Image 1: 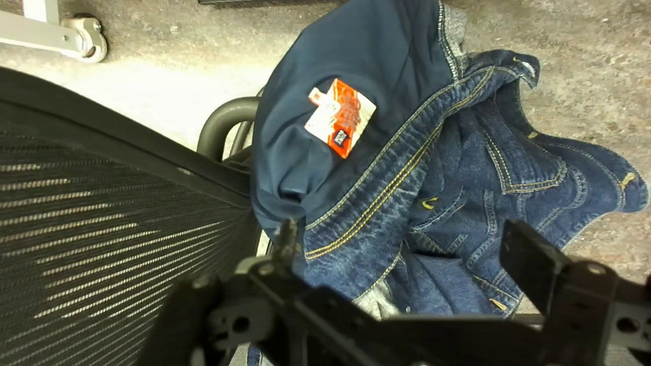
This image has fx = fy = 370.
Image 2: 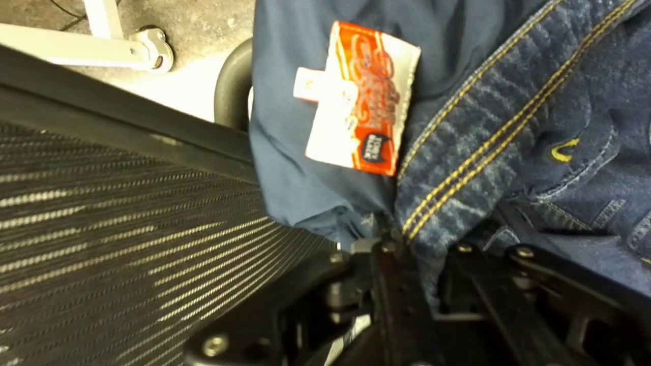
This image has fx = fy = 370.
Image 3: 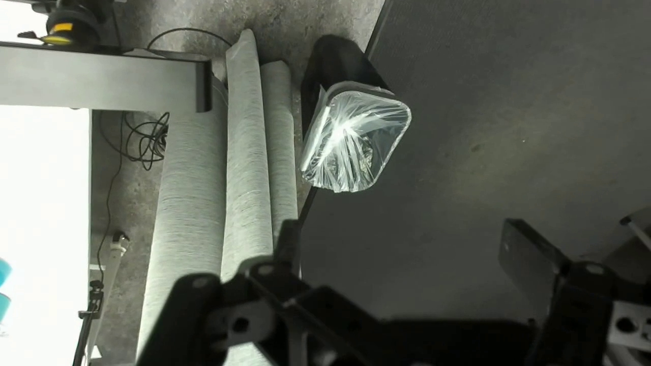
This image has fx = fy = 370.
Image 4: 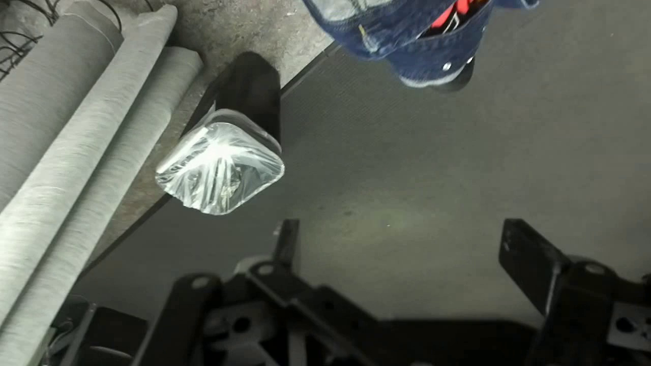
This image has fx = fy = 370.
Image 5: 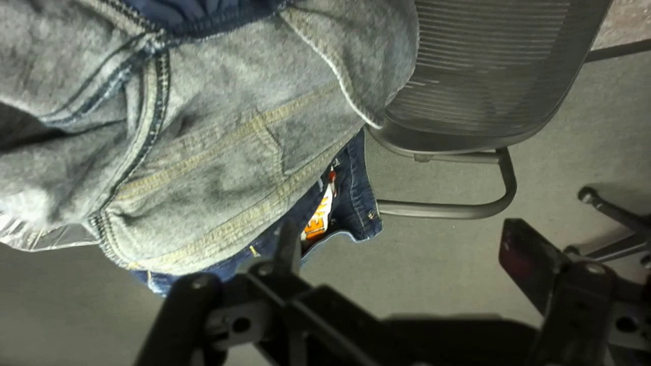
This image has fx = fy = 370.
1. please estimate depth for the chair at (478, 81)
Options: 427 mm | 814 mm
814 mm
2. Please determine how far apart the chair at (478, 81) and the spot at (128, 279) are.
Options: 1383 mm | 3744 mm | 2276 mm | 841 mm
2276 mm
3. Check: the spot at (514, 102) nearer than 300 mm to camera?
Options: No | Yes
No
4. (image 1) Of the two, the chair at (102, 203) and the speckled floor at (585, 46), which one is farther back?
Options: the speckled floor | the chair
the speckled floor
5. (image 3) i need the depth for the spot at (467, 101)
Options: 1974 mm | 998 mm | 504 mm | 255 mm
1974 mm
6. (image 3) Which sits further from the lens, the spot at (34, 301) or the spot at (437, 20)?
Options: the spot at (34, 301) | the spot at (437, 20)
the spot at (437, 20)
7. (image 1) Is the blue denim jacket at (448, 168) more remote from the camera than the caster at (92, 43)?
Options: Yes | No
No
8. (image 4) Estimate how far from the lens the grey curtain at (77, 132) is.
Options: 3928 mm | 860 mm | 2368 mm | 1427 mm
860 mm
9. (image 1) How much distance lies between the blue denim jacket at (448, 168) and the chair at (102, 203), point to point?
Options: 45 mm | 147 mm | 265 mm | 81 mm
265 mm
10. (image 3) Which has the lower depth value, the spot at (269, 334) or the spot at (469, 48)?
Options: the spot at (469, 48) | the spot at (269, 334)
the spot at (269, 334)
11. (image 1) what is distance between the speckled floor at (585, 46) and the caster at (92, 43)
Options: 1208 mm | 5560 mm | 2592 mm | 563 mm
1208 mm
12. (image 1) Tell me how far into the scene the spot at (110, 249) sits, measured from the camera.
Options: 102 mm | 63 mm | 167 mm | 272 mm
272 mm
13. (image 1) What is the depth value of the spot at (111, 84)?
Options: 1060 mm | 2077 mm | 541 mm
1060 mm
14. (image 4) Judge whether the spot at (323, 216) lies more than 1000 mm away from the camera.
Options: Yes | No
Yes
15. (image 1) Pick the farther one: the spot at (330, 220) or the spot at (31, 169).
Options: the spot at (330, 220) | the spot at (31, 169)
the spot at (330, 220)
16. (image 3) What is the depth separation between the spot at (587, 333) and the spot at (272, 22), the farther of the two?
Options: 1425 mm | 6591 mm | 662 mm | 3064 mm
1425 mm
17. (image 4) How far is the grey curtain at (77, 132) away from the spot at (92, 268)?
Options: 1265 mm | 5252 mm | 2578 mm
2578 mm
